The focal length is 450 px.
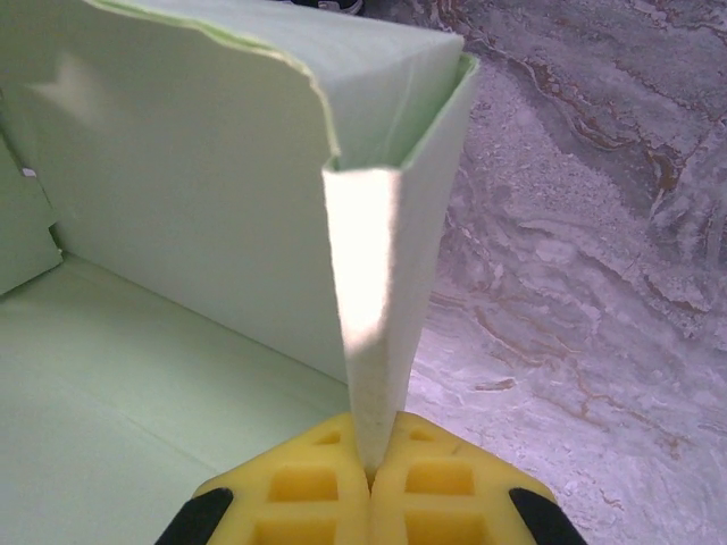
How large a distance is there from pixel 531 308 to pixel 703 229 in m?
0.116

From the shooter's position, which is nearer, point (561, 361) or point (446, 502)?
point (446, 502)

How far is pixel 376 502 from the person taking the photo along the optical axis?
61 mm

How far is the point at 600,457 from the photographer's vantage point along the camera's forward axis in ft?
0.848

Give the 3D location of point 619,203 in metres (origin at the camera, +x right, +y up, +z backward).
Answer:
(0.161, 0.044, -0.279)

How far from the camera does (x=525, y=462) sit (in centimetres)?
26.3

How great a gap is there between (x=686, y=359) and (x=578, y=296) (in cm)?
7.0

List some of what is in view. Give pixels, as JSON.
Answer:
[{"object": "box", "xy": [172, 170]}]

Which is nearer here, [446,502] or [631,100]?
[446,502]

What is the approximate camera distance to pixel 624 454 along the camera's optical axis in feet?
0.844

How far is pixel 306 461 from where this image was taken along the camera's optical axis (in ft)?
0.237

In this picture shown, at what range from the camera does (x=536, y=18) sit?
0.305 metres

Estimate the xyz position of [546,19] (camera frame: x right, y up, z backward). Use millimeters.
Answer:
(126, 175, -304)

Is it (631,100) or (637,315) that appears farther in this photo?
(631,100)

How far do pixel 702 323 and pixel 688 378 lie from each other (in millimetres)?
34

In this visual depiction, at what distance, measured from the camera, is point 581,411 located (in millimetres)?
264

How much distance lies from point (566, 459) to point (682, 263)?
138mm

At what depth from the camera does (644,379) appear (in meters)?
0.262
